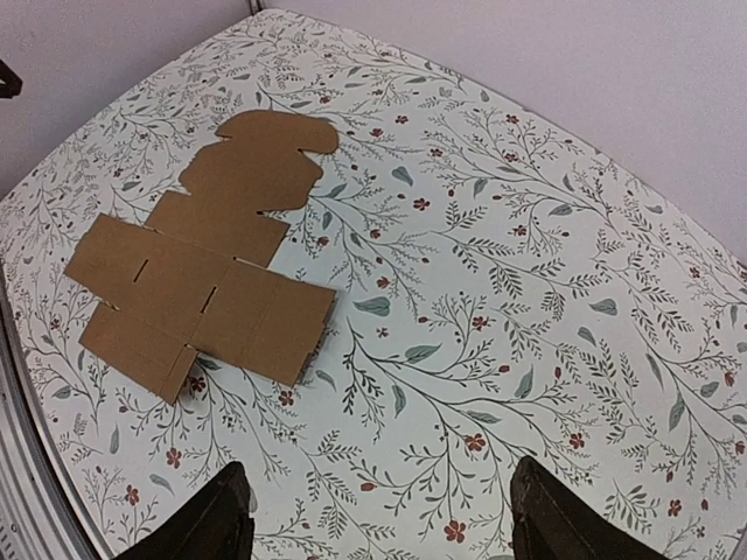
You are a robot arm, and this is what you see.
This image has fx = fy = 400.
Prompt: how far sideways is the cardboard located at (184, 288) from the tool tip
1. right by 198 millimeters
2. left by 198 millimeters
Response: 2.

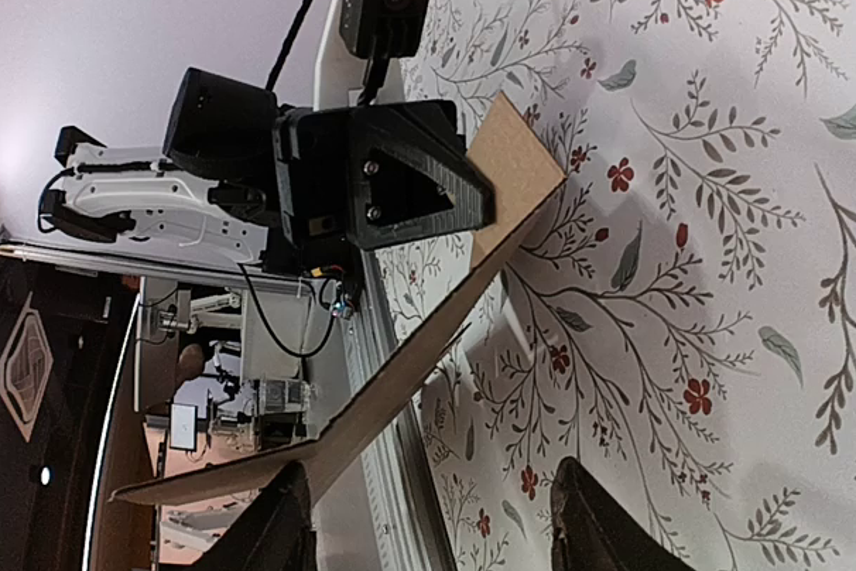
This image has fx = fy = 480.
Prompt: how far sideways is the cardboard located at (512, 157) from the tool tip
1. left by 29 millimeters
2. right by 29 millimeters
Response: 2.

